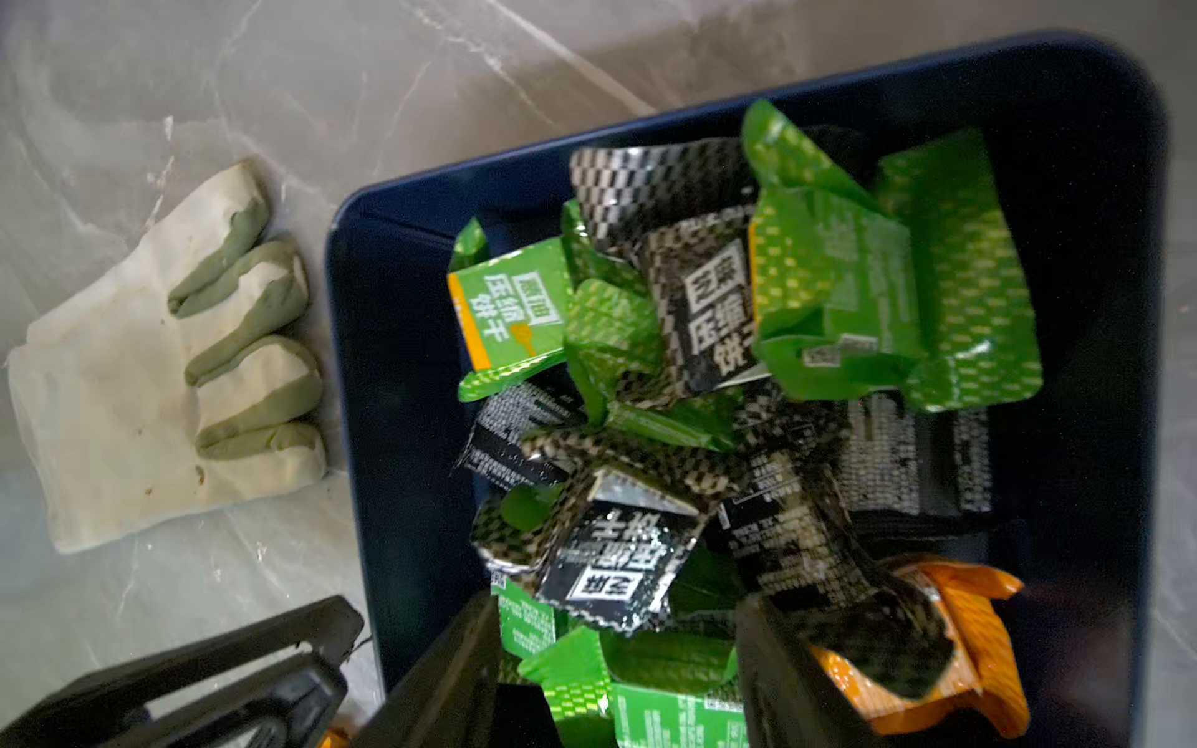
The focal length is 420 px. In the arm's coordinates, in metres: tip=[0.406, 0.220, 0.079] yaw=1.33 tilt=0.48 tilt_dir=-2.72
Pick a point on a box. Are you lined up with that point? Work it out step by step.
Box: pixel (389, 420)
Where the gripper would land: (628, 569)
Gap right in the picture ≈ -0.086 m
Gap up in the picture ≈ 0.030 m
Picture right, in the arm's axes = (cos(yaw), sin(yaw)) = (cos(1.33), sin(1.33)) = (0.238, 0.971)
Picture up, in the arm's axes = (-sin(yaw), cos(yaw)) = (-0.971, 0.238)
Move = gap right × picture right + gap up × picture up = -0.086 × (0.238, 0.971) + 0.030 × (-0.971, 0.238) = (-0.050, -0.076) m
Goal = tip + move = (0.406, 0.220) + (-0.050, -0.076) = (0.356, 0.144) m
Distance to move = √((-0.050)² + (-0.076)²) = 0.091 m
Lined up (within 0.02 m)? 0.091 ≥ 0.02, so no
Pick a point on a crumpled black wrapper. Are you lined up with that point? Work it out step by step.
Crumpled black wrapper: pixel (874, 616)
Where the gripper would land: (628, 569)
Gap right in the picture ≈ 0.061 m
Gap up in the picture ≈ -0.007 m
Picture right, in the arm's axes = (cos(yaw), sin(yaw)) = (cos(1.33), sin(1.33)) = (0.238, 0.971)
Picture up, in the arm's axes = (-sin(yaw), cos(yaw)) = (-0.971, 0.238)
Move = gap right × picture right + gap up × picture up = 0.061 × (0.238, 0.971) + (-0.007) × (-0.971, 0.238) = (0.021, 0.058) m
Goal = tip + move = (0.406, 0.220) + (0.021, 0.058) = (0.427, 0.278) m
Distance to move = √(0.021² + 0.058²) = 0.062 m
Lined up (within 0.02 m)? 0.062 ≥ 0.02, so no
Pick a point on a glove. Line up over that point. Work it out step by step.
Glove: pixel (129, 402)
Where the gripper would land: (628, 569)
Gap right in the picture ≈ -0.306 m
Gap up in the picture ≈ 0.019 m
Picture right, in the arm's axes = (cos(yaw), sin(yaw)) = (cos(1.33), sin(1.33)) = (0.238, 0.971)
Picture up, in the arm's axes = (-sin(yaw), cos(yaw)) = (-0.971, 0.238)
Move = gap right × picture right + gap up × picture up = -0.306 × (0.238, 0.971) + 0.019 × (-0.971, 0.238) = (-0.091, -0.293) m
Goal = tip + move = (0.406, 0.220) + (-0.091, -0.293) = (0.315, -0.073) m
Distance to move = √((-0.091)² + (-0.293)²) = 0.307 m
Lined up to begin with (within 0.02 m)? 0.307 ≥ 0.02, so no
